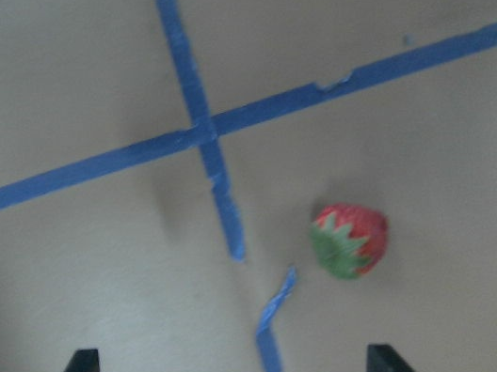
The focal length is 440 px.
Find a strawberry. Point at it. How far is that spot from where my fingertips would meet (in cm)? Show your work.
Where the fingertips would meet: at (230, 356), depth ≈ 16.0 cm
Strawberry: at (349, 233), depth ≈ 17.5 cm
Forward = object depth - fingertip depth = 17.5 - 16.0 = 1.5 cm
Right of the fingertips ≈ 4.9 cm
Down from the fingertips ≈ -4.4 cm
Straight-line distance = √(forward² + right² + down²) = √(1.5² + 4.9² + (-4.4)²) = 6.8 cm
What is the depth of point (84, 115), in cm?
20.3
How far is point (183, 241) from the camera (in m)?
0.209
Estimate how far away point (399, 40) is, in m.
0.193
